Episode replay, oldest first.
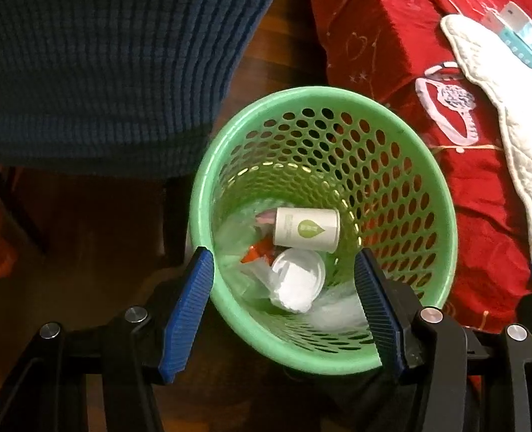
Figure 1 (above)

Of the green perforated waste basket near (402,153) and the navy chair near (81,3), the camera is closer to the navy chair.
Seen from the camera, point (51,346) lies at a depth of 0.062m.
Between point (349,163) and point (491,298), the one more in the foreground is point (491,298).
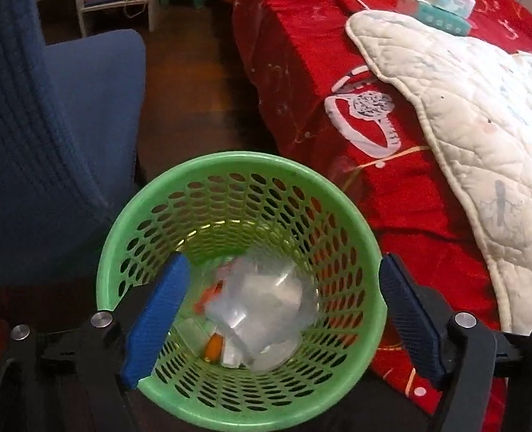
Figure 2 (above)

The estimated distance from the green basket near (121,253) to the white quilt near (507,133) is 0.450m.
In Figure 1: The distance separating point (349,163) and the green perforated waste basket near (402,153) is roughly 0.080m.
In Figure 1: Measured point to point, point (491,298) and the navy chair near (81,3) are 0.419m apart.
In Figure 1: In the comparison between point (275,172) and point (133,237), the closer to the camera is point (275,172).
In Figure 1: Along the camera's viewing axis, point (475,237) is 0.300m out.
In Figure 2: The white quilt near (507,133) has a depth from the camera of 0.284m.
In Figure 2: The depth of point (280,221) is 0.417m.
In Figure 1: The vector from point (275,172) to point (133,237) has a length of 0.360m.
